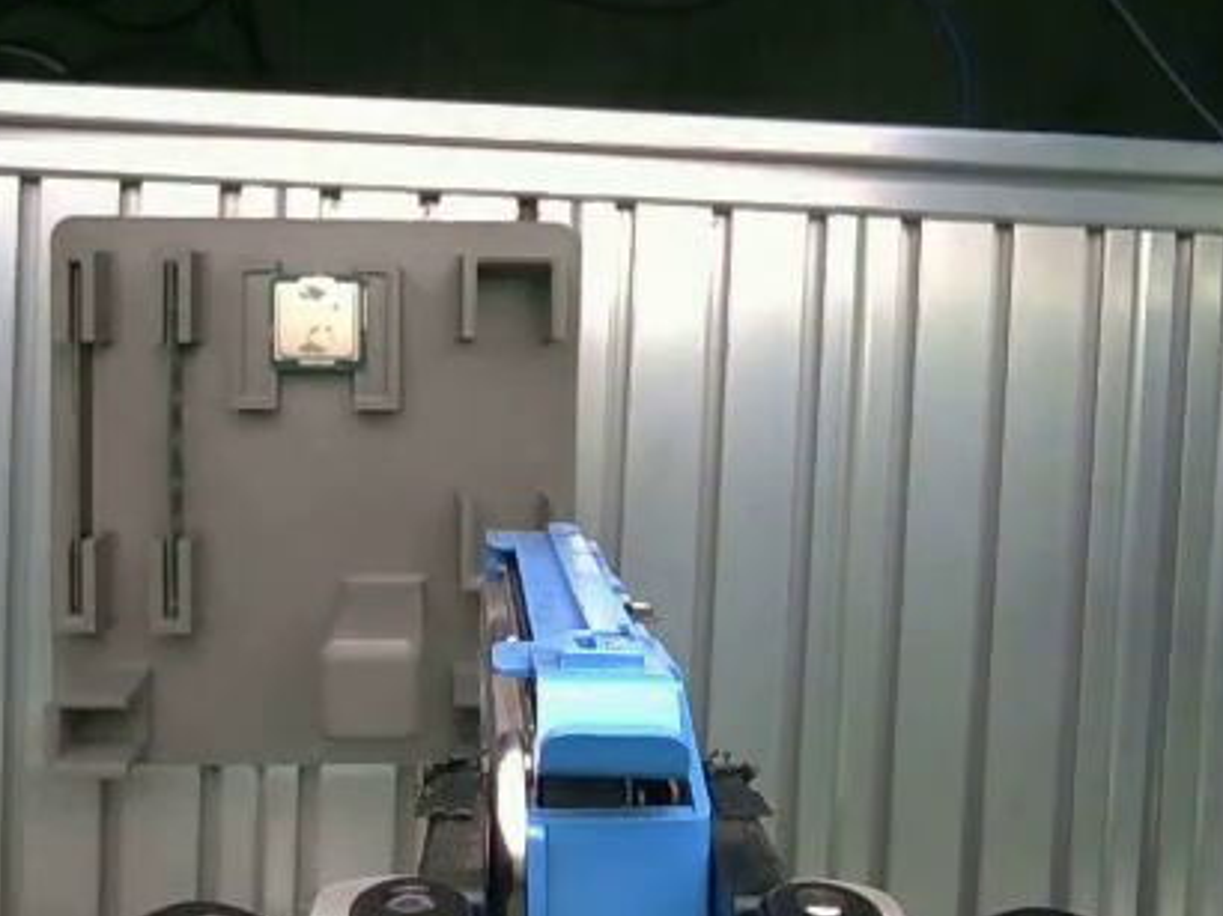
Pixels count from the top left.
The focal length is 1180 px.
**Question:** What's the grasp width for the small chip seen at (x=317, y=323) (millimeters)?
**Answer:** To fit around the small chip seen at (x=317, y=323), the fingers should spread 34 mm.

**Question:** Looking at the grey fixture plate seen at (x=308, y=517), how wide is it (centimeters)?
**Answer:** The physical width of the grey fixture plate seen at (x=308, y=517) comes out to 20.5 cm.

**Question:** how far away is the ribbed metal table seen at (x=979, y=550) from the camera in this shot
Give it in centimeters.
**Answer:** The ribbed metal table seen at (x=979, y=550) appears at a camera distance of 49.6 cm.

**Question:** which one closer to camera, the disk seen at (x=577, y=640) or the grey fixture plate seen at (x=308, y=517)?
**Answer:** Between the disk seen at (x=577, y=640) and the grey fixture plate seen at (x=308, y=517), the one more in the foreground is the disk.

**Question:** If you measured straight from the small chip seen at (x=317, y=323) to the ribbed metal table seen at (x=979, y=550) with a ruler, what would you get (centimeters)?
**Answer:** Measured point to point, the small chip seen at (x=317, y=323) and the ribbed metal table seen at (x=979, y=550) are 29.1 cm apart.

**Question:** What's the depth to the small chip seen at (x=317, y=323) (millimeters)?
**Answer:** The small chip seen at (x=317, y=323) sits 457 mm from the camera.

